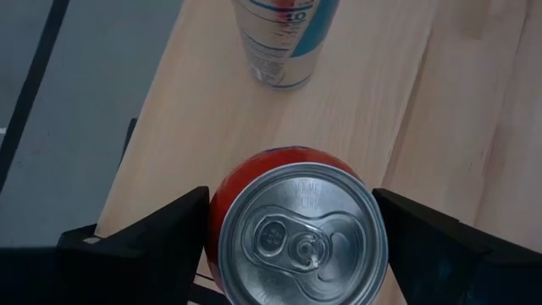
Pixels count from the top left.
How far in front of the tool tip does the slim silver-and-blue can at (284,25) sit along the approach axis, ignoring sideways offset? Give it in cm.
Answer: 3.2 cm.
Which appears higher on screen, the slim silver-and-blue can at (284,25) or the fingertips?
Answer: The slim silver-and-blue can at (284,25).
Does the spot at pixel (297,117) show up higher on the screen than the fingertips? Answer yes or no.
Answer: Yes.
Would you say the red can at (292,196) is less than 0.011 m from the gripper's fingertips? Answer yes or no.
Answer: No.
